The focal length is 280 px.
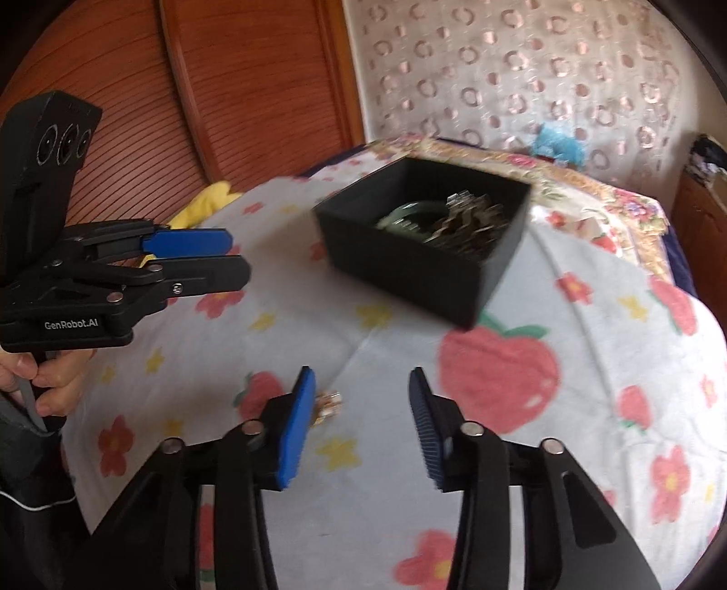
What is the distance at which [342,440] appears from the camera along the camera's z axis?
13.4 centimetres

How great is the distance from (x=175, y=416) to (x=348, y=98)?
140.0 cm

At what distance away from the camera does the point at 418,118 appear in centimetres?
172.2

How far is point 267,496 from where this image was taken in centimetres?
11.5

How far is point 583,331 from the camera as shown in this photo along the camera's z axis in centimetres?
14.8

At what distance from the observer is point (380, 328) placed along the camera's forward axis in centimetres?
18.0

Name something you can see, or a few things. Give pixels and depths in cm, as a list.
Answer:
- wooden sliding door (227, 90): 62.6 cm

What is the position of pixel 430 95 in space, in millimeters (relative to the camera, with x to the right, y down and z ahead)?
(483, -1503, 1534)

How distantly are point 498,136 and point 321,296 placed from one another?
1986mm

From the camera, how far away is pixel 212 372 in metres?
0.174

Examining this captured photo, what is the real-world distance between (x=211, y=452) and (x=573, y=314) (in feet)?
0.723

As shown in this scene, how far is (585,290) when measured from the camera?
17.0 centimetres

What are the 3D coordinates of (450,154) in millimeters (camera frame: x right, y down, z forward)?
(402, -688, 1090)

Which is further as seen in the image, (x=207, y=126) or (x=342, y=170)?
(x=342, y=170)

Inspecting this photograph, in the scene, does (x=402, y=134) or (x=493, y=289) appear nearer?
(x=493, y=289)

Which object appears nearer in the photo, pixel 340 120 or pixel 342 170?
pixel 342 170

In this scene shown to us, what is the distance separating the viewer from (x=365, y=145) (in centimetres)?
117.7

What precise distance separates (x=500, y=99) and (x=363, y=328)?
1981mm
